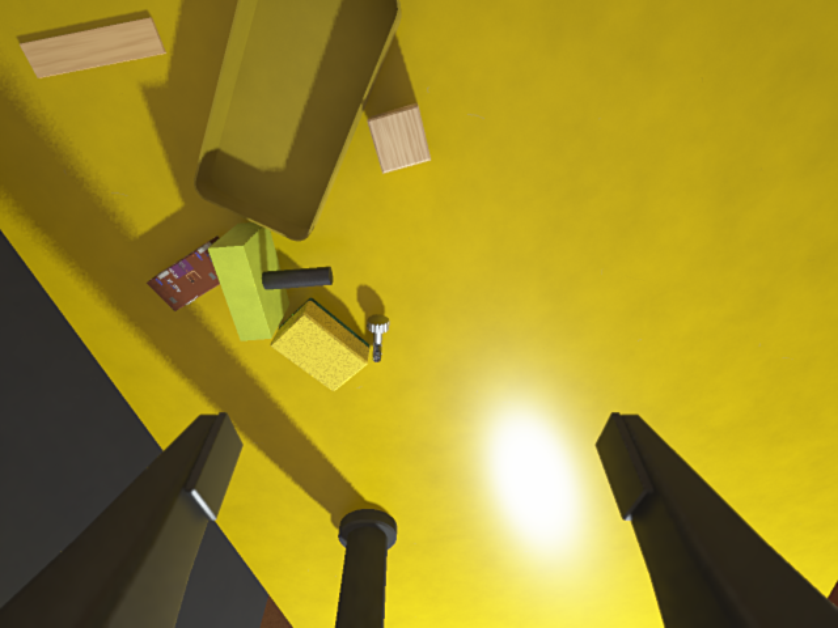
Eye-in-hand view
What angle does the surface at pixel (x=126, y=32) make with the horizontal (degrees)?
0°
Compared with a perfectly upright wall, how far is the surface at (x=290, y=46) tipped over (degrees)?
90°
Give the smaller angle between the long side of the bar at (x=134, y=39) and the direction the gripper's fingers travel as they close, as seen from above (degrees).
9°
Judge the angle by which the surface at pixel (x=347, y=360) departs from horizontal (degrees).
1°
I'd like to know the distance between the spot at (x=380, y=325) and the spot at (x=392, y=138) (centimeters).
18.6 cm
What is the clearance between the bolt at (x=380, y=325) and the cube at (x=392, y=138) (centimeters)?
15.7 cm
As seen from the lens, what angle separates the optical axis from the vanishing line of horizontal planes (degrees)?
60°
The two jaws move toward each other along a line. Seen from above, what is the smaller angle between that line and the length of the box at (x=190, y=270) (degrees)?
30°
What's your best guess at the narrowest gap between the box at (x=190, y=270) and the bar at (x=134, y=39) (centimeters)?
14.9 cm
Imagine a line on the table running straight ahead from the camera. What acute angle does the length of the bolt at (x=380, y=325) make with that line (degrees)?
6°
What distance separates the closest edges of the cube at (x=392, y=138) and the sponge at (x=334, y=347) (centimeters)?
15.9 cm
